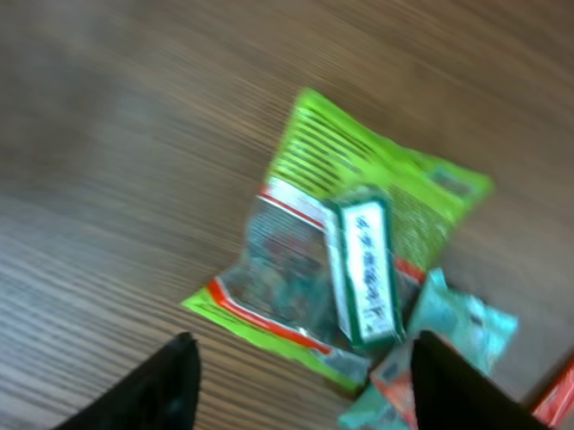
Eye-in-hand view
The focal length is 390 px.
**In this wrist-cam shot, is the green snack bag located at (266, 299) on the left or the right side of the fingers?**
left

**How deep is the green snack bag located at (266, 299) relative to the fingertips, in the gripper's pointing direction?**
~12.0 centimeters

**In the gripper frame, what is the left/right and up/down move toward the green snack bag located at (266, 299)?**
left by 2.5 centimeters / down by 7.8 centimeters

